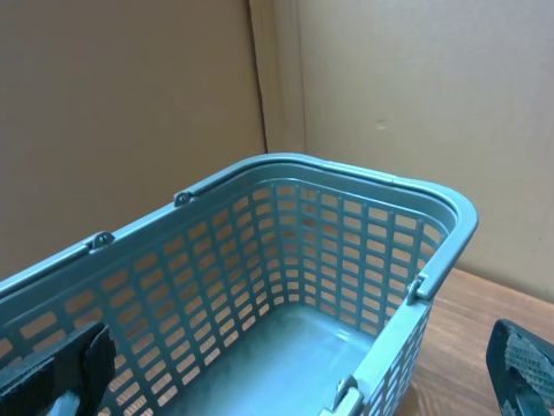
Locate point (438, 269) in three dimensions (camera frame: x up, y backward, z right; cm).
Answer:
(-4.7, -27.8, 12.3)

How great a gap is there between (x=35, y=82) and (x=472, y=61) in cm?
58.4

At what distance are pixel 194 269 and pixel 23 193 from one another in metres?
0.239

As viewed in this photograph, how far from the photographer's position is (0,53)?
43.6 centimetres

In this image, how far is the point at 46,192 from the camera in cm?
50.8

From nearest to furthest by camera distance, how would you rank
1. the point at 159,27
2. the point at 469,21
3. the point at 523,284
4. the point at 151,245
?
the point at 151,245 → the point at 469,21 → the point at 159,27 → the point at 523,284

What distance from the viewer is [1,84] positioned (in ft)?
1.458

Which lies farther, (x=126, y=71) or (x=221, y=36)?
(x=221, y=36)

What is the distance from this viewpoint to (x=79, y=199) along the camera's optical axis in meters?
0.537

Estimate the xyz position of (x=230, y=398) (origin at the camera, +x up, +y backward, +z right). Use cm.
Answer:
(-24.3, -48.1, -5.9)

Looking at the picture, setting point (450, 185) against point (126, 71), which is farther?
point (450, 185)

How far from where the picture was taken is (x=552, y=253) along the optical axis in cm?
56.8

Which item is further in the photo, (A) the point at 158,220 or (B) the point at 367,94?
(B) the point at 367,94

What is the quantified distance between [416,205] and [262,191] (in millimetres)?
210

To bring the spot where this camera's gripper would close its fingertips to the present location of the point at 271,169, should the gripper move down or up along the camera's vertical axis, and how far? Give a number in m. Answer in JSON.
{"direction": "up", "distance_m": 0.087}

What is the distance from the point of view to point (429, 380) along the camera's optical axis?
0.498 m

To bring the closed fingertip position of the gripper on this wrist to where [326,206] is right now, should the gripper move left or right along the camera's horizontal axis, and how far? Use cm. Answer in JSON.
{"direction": "right", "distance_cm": 6.0}

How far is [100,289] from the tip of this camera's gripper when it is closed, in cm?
34.1

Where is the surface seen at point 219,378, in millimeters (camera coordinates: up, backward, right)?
(-228, -504, -76)

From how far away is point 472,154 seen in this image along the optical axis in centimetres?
58.8

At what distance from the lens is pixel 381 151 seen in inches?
27.80

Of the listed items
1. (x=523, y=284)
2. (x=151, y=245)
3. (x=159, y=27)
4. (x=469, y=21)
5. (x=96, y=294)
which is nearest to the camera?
(x=96, y=294)

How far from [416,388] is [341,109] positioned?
0.500 metres

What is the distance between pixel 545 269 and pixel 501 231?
91mm

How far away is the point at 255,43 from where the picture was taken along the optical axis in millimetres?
676

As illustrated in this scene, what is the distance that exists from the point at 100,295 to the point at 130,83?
0.313 m

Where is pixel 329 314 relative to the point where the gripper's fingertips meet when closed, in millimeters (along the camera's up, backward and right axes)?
(-131, -479, 76)
